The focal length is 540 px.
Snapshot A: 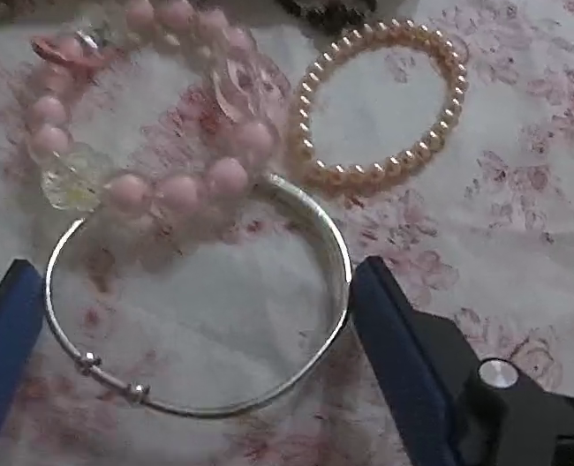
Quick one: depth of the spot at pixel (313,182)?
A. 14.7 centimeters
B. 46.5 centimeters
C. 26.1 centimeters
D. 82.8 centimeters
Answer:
A. 14.7 centimeters
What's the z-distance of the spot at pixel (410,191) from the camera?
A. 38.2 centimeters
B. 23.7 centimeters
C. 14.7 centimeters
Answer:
C. 14.7 centimeters
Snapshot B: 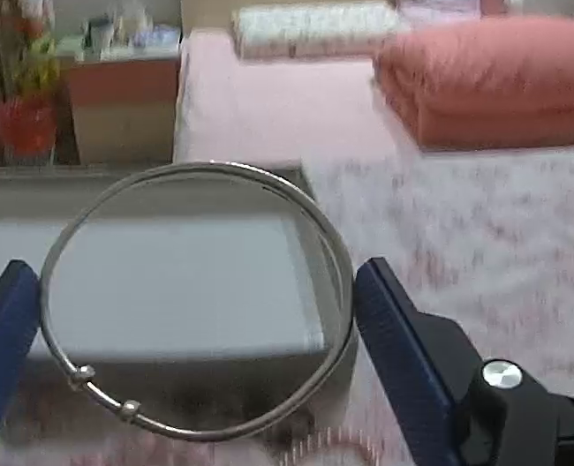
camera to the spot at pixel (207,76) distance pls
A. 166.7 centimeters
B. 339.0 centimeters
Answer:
A. 166.7 centimeters
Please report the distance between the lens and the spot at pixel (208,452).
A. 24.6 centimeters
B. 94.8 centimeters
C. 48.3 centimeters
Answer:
A. 24.6 centimeters
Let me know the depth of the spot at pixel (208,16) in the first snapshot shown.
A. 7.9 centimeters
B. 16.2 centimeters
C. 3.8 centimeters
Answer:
B. 16.2 centimeters
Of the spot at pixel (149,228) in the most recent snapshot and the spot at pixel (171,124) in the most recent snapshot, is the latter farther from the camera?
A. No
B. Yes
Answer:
B. Yes
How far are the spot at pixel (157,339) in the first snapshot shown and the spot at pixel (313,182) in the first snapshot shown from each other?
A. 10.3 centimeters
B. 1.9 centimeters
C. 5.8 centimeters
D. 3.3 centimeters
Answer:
C. 5.8 centimeters
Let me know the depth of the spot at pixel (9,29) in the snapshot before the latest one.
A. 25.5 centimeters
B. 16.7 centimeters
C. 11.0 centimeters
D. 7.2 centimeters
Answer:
B. 16.7 centimeters
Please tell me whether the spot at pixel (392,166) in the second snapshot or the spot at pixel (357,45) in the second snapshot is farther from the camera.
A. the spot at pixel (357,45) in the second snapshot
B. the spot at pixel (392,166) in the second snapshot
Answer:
A. the spot at pixel (357,45) in the second snapshot
